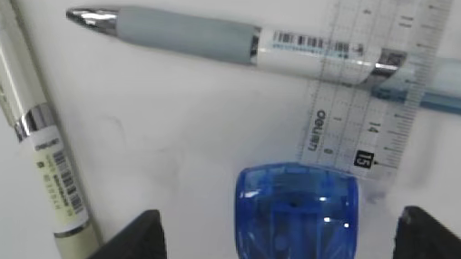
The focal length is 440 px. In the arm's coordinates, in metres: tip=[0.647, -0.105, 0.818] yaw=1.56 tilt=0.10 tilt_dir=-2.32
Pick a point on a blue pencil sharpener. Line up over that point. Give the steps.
Blue pencil sharpener: at (298, 229)
Where the gripper would land: (279, 202)
Gap right in the picture ≈ 0.006 m
Gap up in the picture ≈ -0.008 m
Picture right, in the arm's axes = (cos(yaw), sin(yaw)) = (cos(1.56), sin(1.56)) = (0.011, 1.000)
Picture up, in the arm's axes = (-sin(yaw), cos(yaw)) = (-1.000, 0.011)
Move = gap right · picture right + gap up · picture up = 0.006 · (0.011, 1.000) + (-0.008) · (-1.000, 0.011) = (0.008, 0.006) m
New position = tip + move = (0.647, -0.105) + (0.008, 0.006) = (0.655, -0.099) m
Length of the move = √(0.008² + 0.006²) = 0.010 m
Lined up before moving (within 0.02 m)? 0.010 < 0.02, so yes
